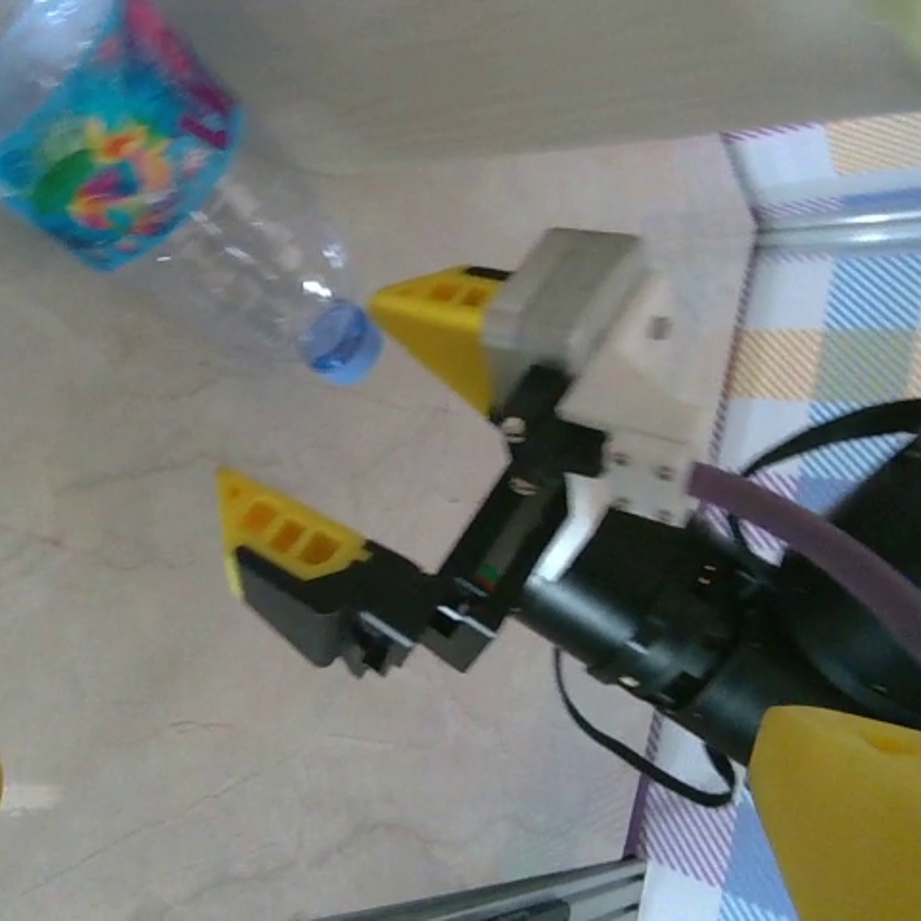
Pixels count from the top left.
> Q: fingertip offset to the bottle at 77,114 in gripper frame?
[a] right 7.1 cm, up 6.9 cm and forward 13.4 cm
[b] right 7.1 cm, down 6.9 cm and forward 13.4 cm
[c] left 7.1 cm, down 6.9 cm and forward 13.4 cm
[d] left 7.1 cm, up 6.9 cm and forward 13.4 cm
[d] left 7.1 cm, up 6.9 cm and forward 13.4 cm
